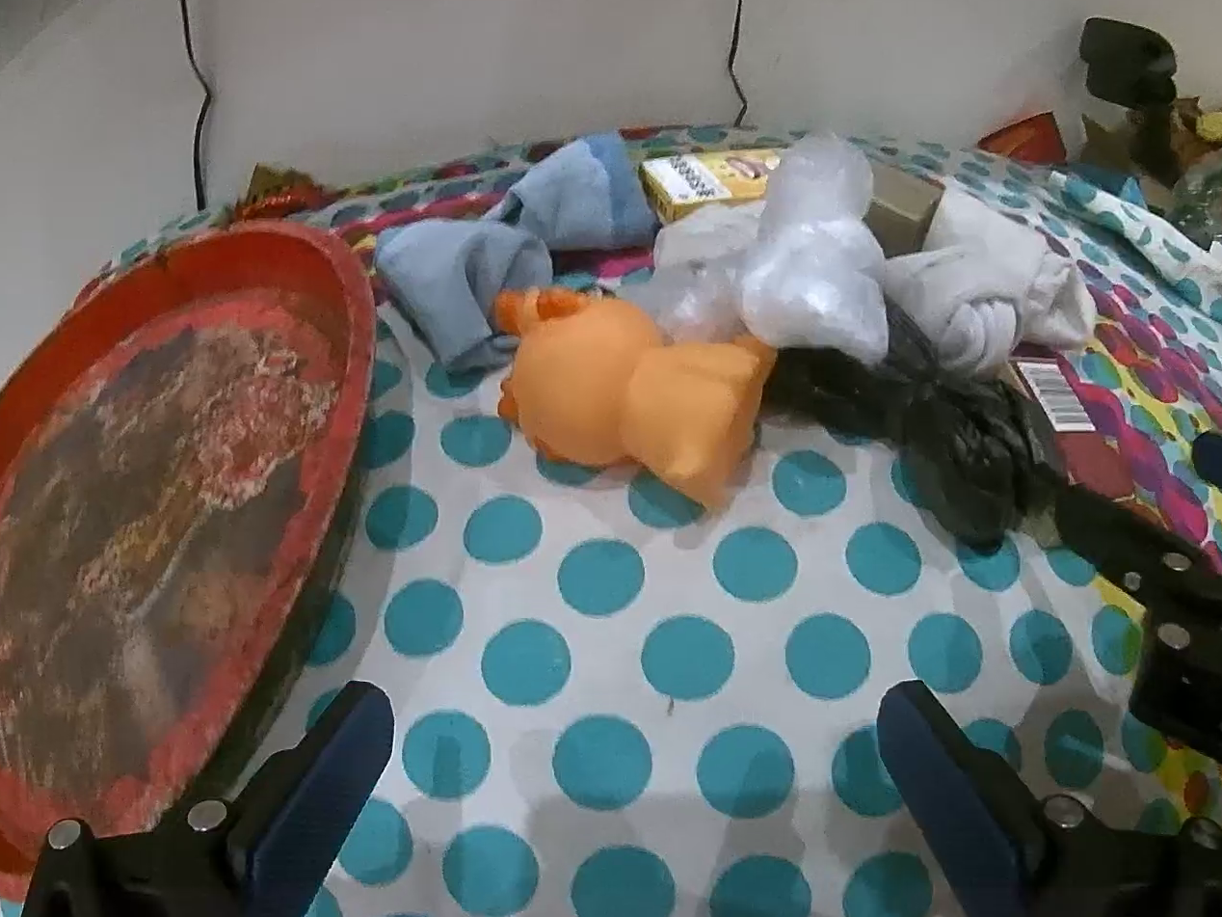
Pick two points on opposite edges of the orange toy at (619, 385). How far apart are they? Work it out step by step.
Real size: about 4.6 cm
Edge pixels: (596, 465), (641, 310)
Apparent size = sqrt((641 - 596)^2 + (465 - 310)^2) = 161 px
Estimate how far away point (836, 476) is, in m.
0.18
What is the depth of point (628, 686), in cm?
15.0
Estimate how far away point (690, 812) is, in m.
0.13
